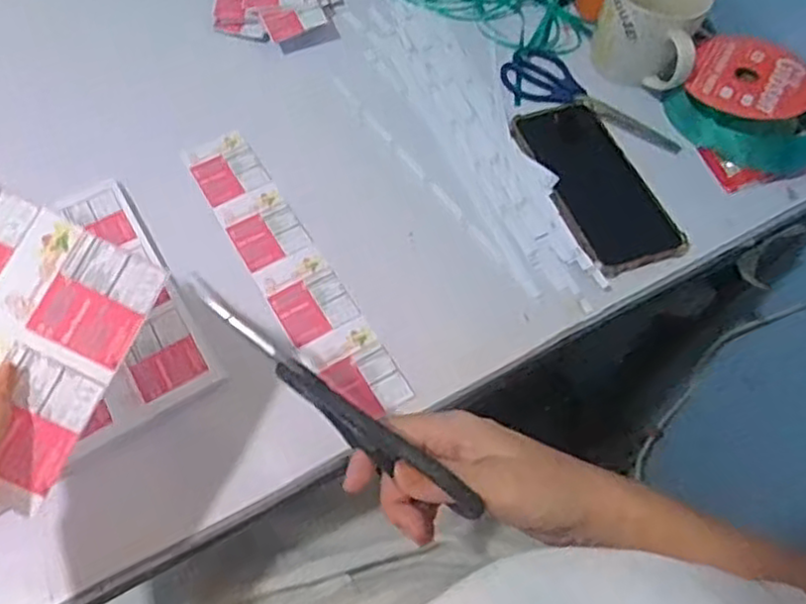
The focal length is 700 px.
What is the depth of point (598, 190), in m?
0.583
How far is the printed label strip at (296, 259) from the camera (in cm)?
56.2
